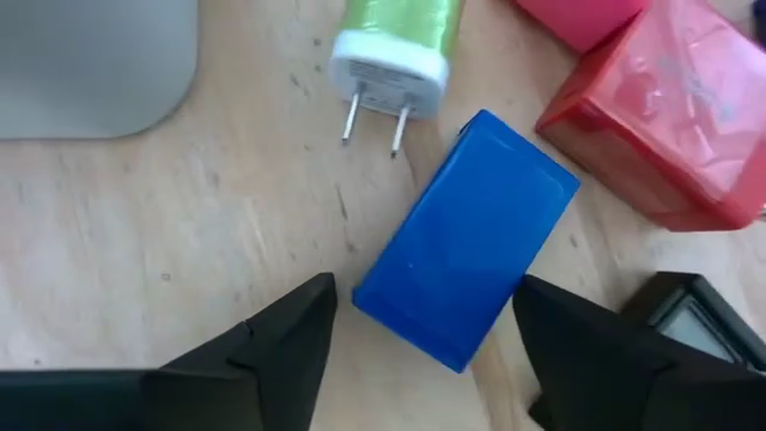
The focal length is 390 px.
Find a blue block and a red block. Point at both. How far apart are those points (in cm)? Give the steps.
Blue block: at (461, 256), depth ≈ 9.3 cm
Red block: at (670, 120), depth ≈ 9.3 cm
Gap across the image ≈ 6.1 cm
Depth gap = 9.3 - 9.3 = 0.0 cm
Total distance = √(gap across the image² + depth gap²) = √(6.1² + 0.0²) = 6.1 cm
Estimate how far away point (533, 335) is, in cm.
9.4
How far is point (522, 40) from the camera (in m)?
0.121
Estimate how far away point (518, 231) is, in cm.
9.5
